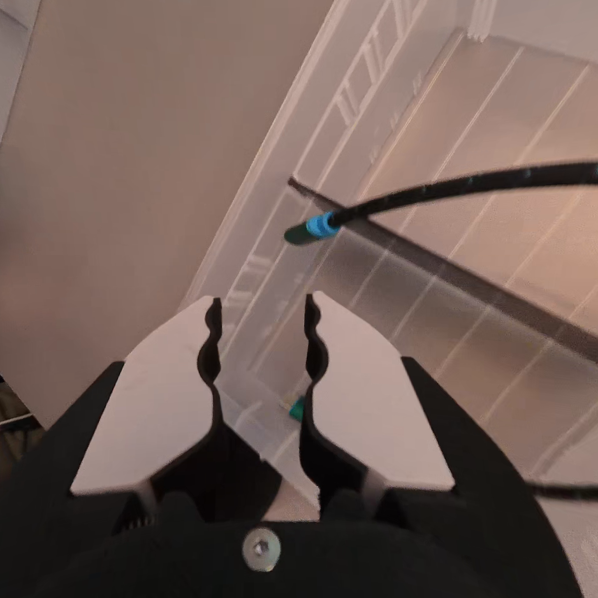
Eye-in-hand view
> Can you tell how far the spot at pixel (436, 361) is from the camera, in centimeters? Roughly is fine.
approx. 22 cm
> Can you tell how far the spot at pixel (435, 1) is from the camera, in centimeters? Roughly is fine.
approx. 19 cm
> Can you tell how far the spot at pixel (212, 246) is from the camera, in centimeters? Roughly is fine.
approx. 16 cm
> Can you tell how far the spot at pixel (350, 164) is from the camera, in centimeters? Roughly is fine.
approx. 21 cm
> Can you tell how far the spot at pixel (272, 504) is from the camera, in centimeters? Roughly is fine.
approx. 25 cm
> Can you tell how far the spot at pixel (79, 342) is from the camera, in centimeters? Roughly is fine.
approx. 33 cm
